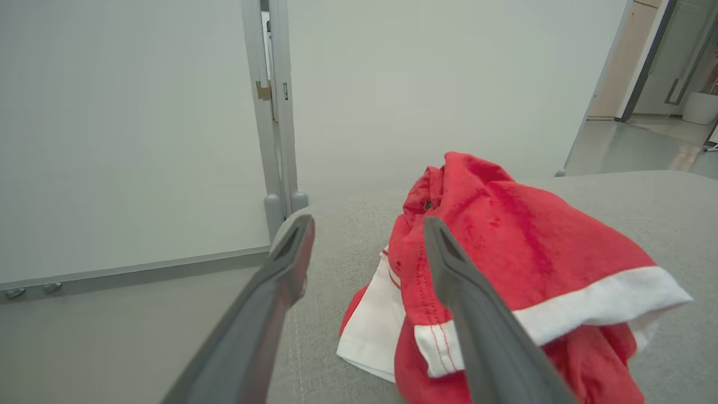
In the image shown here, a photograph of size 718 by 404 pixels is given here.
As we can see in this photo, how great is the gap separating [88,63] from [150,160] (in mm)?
200

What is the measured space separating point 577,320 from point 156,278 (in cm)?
91.0

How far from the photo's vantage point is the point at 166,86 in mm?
531

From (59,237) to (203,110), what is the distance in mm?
442

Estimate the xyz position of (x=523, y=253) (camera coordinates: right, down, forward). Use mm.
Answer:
(101, 32, 166)

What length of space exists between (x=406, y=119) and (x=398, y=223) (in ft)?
1.657

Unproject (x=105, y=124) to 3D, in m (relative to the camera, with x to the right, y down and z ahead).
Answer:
(-0.502, -0.152, 0.526)

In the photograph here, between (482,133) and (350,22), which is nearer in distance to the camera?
(350,22)

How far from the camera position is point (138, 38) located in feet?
1.585

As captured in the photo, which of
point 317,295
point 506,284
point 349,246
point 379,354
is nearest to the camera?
point 506,284

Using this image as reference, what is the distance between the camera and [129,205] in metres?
0.607

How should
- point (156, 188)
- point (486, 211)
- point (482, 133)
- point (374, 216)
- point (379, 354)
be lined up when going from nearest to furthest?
point (486, 211)
point (379, 354)
point (374, 216)
point (156, 188)
point (482, 133)

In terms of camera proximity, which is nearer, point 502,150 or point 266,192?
point 266,192

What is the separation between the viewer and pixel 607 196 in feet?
1.541

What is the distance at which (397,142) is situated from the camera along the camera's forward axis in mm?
737

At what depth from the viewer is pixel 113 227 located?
0.619 metres

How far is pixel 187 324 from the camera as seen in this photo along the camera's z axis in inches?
24.47

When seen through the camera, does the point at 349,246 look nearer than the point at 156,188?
Yes

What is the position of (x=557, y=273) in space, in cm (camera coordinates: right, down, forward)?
(11.1, 4.0, 15.0)

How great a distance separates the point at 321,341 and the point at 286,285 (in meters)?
0.190

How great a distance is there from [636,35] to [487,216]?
13.750 feet

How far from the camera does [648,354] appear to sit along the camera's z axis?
212 millimetres

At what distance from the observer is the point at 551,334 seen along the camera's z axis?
132 mm
